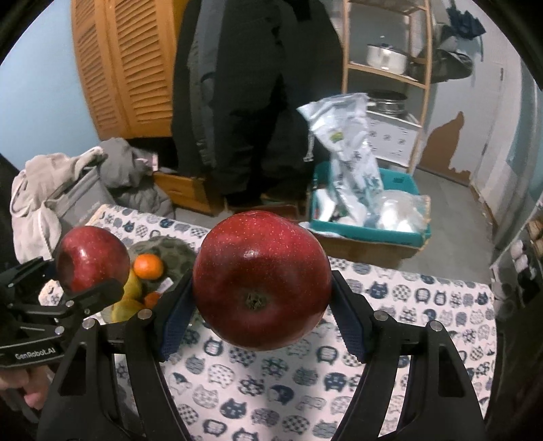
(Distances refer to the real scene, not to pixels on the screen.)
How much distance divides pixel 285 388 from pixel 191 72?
0.732 m

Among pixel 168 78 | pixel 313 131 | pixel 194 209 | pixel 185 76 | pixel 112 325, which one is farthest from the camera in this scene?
pixel 194 209

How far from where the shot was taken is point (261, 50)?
388 millimetres

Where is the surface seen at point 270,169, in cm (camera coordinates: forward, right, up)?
(65.5, 2.6, 16.0)

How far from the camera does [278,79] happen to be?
445mm

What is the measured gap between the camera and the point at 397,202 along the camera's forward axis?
466 mm

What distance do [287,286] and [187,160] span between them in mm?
669

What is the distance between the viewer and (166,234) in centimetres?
45.6

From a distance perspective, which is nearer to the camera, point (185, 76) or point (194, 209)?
point (185, 76)

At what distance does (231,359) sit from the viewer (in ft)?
0.869

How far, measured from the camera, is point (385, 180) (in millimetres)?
616

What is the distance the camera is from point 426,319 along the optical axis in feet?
0.913

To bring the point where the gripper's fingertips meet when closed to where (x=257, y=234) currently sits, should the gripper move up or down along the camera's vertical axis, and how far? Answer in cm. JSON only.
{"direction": "up", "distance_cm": 3.0}

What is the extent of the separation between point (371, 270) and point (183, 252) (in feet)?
1.263

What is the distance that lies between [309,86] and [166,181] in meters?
0.781

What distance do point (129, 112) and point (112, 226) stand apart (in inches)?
21.81

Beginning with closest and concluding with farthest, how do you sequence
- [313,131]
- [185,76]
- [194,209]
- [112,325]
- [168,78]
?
[112,325] → [313,131] → [185,76] → [168,78] → [194,209]

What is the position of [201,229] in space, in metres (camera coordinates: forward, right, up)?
(0.460, -0.139, -0.022)

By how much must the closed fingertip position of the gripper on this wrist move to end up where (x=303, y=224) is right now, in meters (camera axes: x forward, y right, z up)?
(0.413, 0.107, 0.025)

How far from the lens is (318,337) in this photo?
11.75 inches

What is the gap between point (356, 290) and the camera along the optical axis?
341 millimetres

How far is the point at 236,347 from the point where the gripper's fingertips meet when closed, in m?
0.225

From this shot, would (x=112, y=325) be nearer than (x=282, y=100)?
Yes

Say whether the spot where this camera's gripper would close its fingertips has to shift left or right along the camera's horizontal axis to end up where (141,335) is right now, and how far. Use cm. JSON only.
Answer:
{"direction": "left", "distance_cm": 4.7}

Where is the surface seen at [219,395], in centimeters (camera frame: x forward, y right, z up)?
(22.1, -6.3, -25.8)

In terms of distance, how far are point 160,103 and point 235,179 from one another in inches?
17.21

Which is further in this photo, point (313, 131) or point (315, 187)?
point (315, 187)
